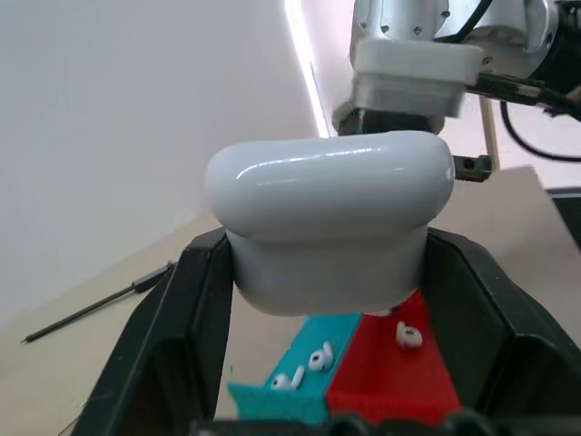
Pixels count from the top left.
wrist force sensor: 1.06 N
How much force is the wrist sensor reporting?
The wrist sensor is reporting a force of 1.06 N.
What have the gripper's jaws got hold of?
A glossy white rounded case
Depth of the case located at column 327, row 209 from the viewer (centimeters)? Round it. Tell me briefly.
Maybe 7cm.
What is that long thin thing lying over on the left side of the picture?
A thin dark tool, like a screwdriver
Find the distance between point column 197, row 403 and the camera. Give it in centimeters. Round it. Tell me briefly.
7cm.
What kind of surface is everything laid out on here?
Everything is laid out on a plain, light beige tabletop.
